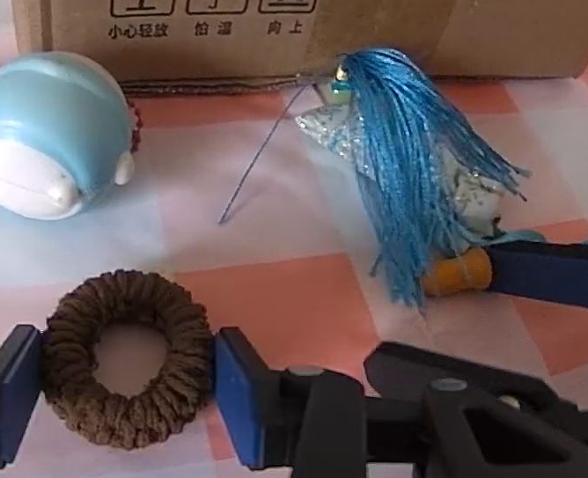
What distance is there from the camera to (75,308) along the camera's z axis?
14.8 cm

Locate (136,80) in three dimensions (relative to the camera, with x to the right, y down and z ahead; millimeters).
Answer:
(-53, -54, 216)

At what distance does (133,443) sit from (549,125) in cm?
22.1

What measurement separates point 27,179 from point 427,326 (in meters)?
0.123

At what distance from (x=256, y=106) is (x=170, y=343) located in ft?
0.358

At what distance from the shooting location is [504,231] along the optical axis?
230 mm

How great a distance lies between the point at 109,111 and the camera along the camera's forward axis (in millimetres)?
168

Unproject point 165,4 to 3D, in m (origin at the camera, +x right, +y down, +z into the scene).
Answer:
(-0.038, -0.073, 0.193)

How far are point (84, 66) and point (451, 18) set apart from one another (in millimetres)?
141

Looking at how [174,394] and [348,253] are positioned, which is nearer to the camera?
[174,394]

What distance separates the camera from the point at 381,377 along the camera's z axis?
0.556 ft

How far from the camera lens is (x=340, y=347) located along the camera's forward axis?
18.6 centimetres

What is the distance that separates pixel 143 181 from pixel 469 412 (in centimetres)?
13.7

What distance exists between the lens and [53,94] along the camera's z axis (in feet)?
0.515

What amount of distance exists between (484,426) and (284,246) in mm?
114

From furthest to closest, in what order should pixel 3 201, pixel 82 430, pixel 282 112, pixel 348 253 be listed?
pixel 282 112, pixel 348 253, pixel 3 201, pixel 82 430

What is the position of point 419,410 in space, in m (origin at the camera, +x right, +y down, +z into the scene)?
(0.021, 0.027, 0.102)

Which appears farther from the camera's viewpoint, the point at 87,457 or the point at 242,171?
the point at 242,171

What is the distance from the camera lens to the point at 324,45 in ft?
0.749

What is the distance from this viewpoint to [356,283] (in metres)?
0.201

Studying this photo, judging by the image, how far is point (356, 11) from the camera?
220mm

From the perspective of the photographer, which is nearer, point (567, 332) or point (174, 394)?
point (174, 394)

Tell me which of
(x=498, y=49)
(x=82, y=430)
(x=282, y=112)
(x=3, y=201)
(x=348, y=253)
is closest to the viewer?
(x=82, y=430)
